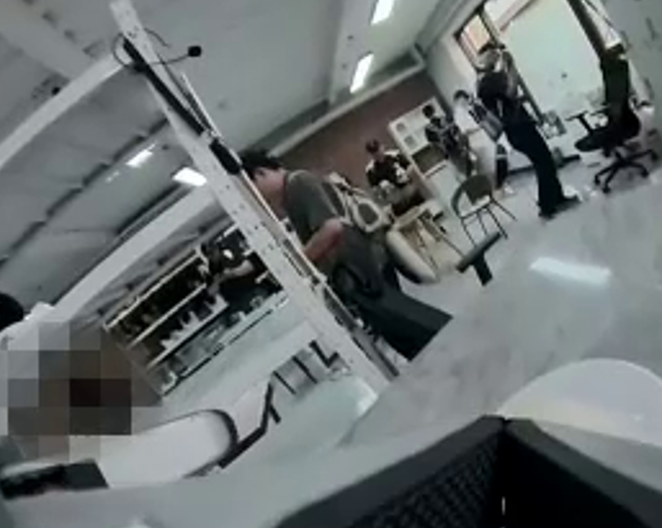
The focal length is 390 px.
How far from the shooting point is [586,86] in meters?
3.487

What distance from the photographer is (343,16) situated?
3510mm

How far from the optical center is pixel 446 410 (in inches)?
13.39

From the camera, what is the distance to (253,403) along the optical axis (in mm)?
2294

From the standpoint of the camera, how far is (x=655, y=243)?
28.3 cm

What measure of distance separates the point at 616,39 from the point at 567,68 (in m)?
0.777

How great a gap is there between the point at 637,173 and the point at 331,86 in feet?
12.423

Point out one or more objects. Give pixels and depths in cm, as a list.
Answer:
- plate (596,403): 20.4 cm

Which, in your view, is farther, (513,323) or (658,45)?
(658,45)

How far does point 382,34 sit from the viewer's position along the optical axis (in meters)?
4.572

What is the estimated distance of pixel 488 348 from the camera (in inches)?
14.71

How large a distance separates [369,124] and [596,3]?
10.163 feet

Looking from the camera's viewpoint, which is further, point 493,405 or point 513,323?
point 513,323

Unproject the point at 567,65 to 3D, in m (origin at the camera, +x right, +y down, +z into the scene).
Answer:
(2.555, -2.358, 3.576)

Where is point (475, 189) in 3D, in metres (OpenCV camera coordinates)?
(1.468, -0.793, 3.875)

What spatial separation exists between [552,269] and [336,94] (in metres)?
4.983

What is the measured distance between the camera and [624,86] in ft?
7.994
